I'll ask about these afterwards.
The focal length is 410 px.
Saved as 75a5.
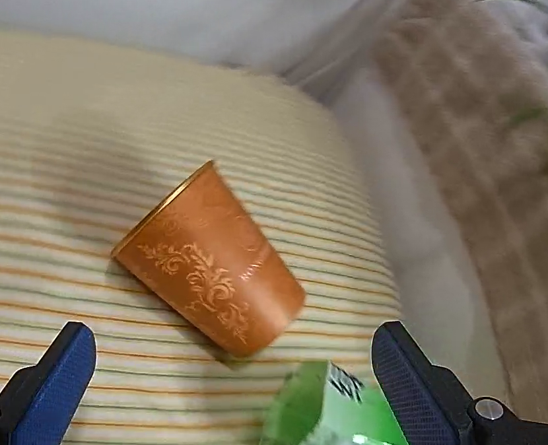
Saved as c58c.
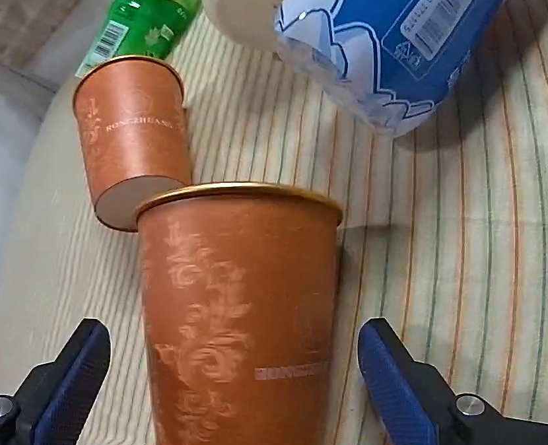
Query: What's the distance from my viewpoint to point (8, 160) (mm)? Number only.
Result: 531
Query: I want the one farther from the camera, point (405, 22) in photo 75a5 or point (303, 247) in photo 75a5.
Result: point (405, 22) in photo 75a5
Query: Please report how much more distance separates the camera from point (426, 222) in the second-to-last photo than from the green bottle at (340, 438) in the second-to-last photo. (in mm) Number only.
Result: 178
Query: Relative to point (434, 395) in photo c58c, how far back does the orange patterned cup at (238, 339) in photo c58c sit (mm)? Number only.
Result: 23
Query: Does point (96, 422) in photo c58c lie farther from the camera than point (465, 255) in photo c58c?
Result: Yep
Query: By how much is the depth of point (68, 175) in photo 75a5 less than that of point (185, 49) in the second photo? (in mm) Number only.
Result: 66
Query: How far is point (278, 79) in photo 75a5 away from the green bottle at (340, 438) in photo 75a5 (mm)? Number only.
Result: 352
